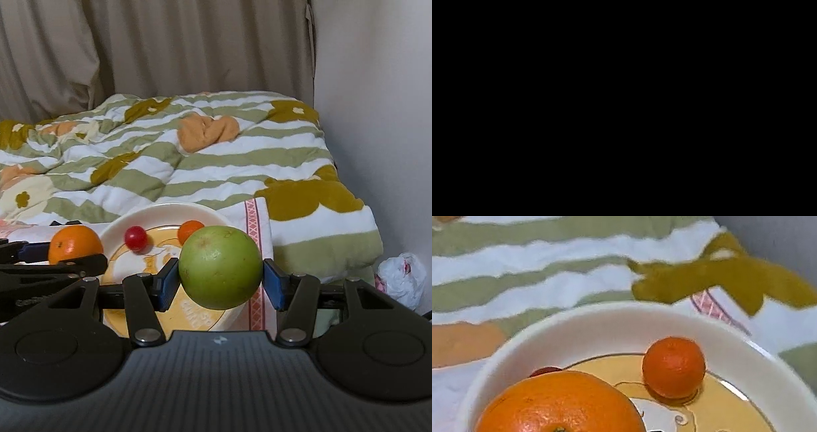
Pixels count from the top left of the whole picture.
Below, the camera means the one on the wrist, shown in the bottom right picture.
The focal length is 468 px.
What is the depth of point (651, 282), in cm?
53.0
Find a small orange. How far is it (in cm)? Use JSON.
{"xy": [673, 368], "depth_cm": 25.3}
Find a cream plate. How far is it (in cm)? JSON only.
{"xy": [758, 373], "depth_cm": 26.4}
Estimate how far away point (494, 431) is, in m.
0.133
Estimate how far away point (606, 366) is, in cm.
27.7
